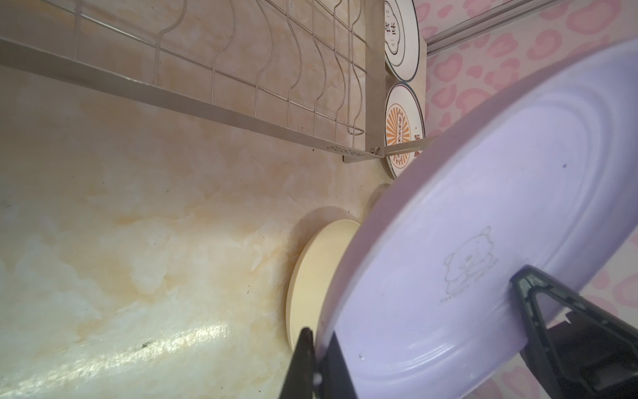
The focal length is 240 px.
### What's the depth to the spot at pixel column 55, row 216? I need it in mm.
That's 150 millimetres.

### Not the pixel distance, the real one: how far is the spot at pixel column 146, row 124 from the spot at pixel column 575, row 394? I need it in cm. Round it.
35 centimetres or so.

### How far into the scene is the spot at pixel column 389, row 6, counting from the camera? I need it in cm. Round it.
I'd say 49 centimetres.

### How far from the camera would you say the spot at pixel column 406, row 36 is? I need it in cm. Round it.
Maybe 54 centimetres.

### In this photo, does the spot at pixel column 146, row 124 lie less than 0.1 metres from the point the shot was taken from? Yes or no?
no

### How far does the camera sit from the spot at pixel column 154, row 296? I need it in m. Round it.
About 0.19 metres.

